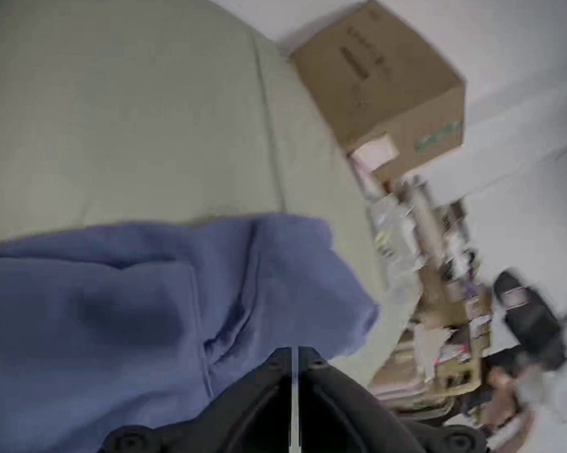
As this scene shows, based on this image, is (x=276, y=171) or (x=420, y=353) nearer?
(x=276, y=171)

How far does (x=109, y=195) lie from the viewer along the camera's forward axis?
0.467 feet

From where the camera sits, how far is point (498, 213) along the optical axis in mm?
2094

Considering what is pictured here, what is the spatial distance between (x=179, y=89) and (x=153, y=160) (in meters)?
0.13

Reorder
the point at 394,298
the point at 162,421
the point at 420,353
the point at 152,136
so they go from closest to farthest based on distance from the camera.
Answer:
1. the point at 162,421
2. the point at 152,136
3. the point at 394,298
4. the point at 420,353

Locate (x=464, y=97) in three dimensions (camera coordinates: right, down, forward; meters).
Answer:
(0.585, -0.455, 0.551)

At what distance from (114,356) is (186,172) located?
0.553 feet

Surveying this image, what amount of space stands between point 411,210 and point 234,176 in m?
1.04

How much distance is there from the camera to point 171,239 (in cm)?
16.2

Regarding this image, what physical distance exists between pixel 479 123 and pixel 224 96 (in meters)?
2.39

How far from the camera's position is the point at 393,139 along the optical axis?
0.76 meters

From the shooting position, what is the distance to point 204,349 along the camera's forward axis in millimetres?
146

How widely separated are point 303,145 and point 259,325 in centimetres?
39.5

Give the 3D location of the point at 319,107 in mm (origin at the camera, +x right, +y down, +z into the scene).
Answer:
(129, -451, 809)

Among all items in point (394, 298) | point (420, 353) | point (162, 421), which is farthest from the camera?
point (420, 353)

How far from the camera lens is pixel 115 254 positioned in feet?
0.41

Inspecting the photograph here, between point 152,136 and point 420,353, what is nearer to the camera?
point 152,136

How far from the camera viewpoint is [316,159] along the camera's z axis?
1.684 feet

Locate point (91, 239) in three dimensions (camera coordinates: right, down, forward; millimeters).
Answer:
(-122, 4, 116)

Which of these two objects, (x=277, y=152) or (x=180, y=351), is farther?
(x=277, y=152)

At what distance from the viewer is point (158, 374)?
0.11m

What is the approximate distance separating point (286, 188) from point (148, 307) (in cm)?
26.0

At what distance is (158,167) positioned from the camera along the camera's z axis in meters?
0.19
